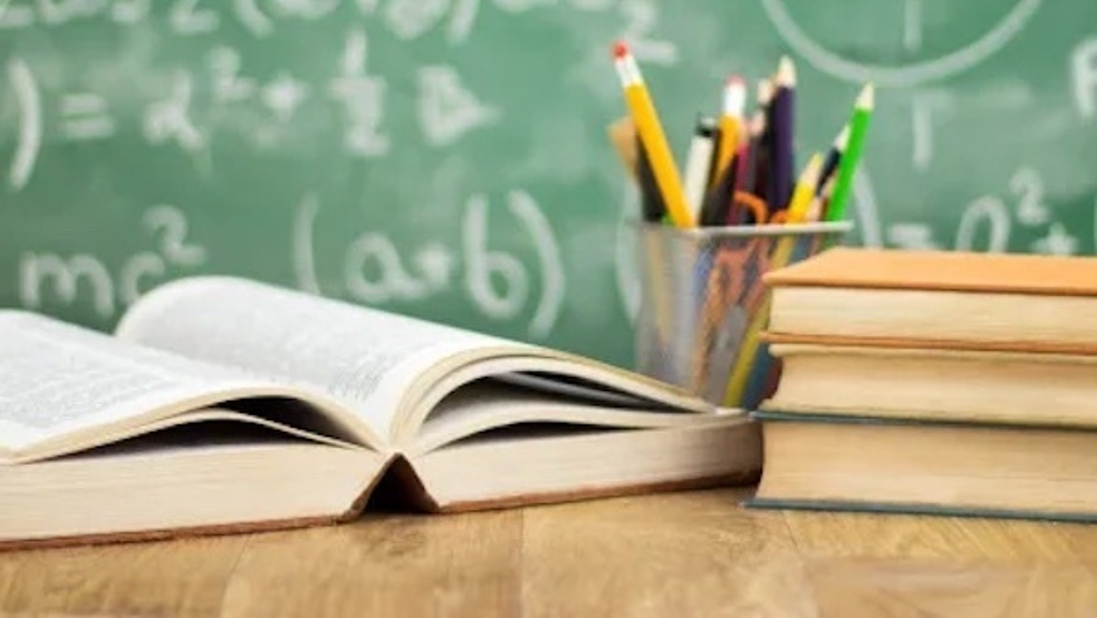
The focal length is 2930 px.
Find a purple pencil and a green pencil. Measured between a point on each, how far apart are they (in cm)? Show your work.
Purple pencil: at (783, 136), depth: about 136.2 cm
Green pencil: at (851, 154), depth: about 136.4 cm
Offset across the image: about 3.3 cm
Depth offset = 136.4 - 136.2 = 0.2 cm
Distance = sqrt(offset across the image^2 + depth offset^2) = sqrt(3.3^2 + 0.2^2) = 3.3 cm
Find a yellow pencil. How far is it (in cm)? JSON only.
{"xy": [651, 136], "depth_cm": 135.3}
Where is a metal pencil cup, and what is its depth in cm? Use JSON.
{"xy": [715, 304], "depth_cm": 134.5}
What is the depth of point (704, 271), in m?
1.342
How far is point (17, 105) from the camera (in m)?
1.573
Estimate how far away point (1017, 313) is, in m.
1.204
